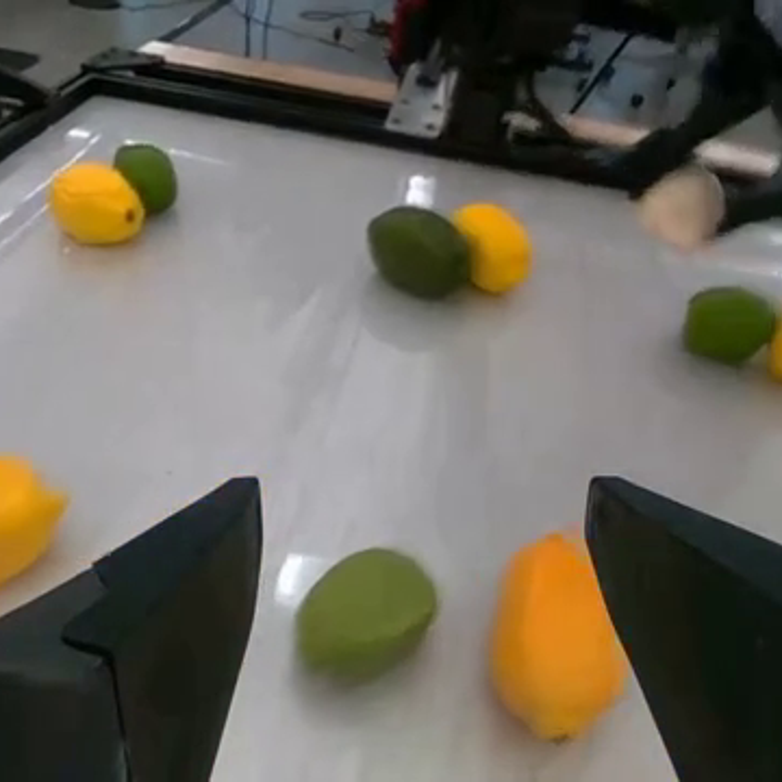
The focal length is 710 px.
- end effector tip to the dark green oval toy fruit at (420, 248) distance: 35.3 cm
